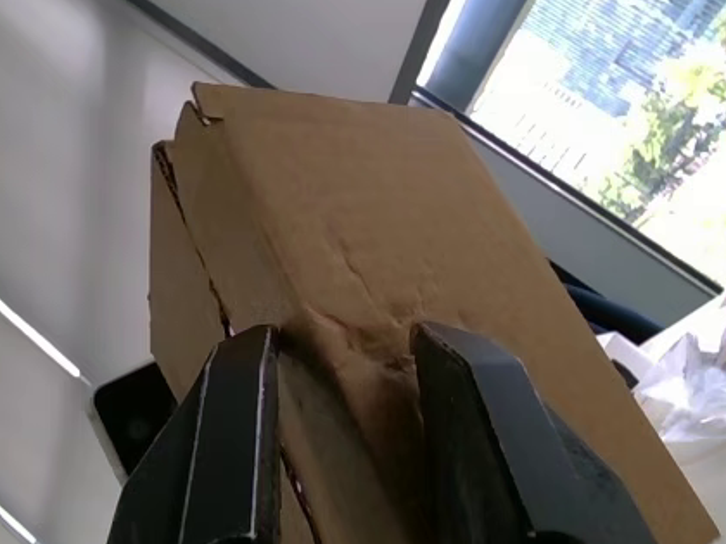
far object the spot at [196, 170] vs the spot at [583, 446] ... the spot at [196, 170]
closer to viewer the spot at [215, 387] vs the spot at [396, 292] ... the spot at [215, 387]
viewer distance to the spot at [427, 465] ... 88 mm
